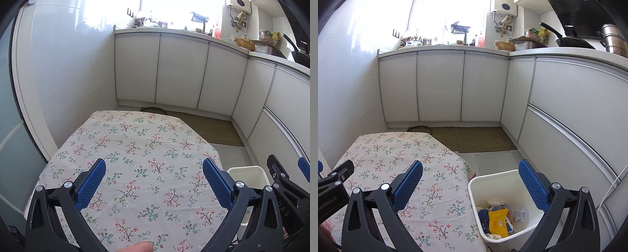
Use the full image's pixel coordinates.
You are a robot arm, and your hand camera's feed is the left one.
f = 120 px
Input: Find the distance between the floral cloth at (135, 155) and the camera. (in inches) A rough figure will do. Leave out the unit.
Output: 15
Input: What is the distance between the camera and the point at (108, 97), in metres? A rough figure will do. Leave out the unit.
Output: 1.00
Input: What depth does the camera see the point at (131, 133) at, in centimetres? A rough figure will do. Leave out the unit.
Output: 46
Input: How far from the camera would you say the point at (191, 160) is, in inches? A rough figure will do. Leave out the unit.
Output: 15
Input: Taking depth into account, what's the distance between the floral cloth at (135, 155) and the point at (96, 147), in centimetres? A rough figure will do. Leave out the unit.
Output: 15
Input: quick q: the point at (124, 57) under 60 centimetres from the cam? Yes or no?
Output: No
